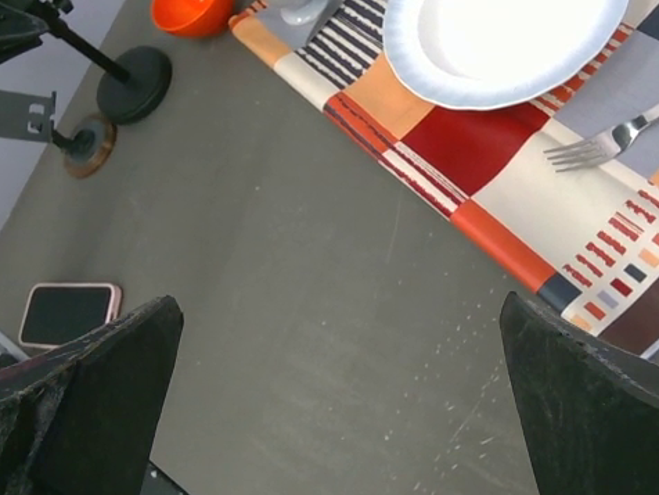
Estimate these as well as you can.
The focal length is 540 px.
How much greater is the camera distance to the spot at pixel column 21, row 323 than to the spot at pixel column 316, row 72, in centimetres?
The spot at pixel column 21, row 323 is farther by 11.1 cm.
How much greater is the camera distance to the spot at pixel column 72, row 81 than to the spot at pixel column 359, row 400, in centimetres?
The spot at pixel column 72, row 81 is farther by 38.3 cm.
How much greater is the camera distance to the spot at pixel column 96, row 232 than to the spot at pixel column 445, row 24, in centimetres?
The spot at pixel column 96, row 232 is farther by 18.4 cm.
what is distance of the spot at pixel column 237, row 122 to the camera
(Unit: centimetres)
I'd estimate 61.3 cm.
